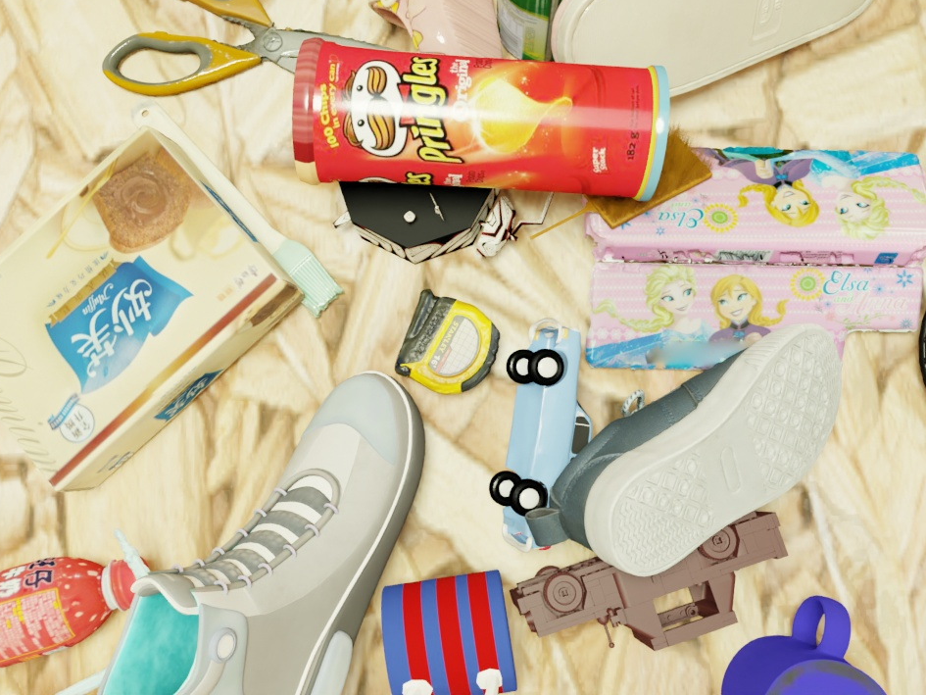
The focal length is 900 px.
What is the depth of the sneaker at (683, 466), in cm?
57.1
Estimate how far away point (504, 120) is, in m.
0.50
